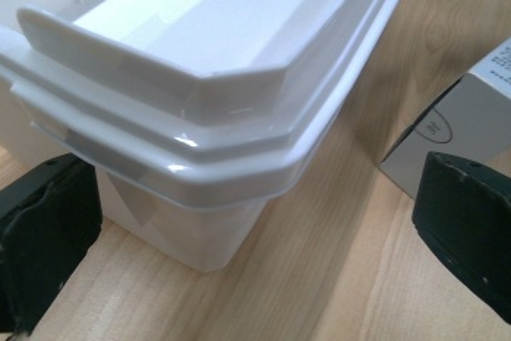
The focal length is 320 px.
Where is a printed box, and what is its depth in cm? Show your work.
Location: (473, 100)
Endpoints: (457, 81), (508, 146)
Size in pixels = sqrt((508 - 457)**2 + (146 - 81)**2) = 83 px
True size ~ 3.7 cm
Depth = focal length * true size / size in pixels = 320 * 3.7 / 83 = 14.3 cm
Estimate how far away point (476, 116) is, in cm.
14.7
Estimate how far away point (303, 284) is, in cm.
17.1
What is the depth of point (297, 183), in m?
0.202
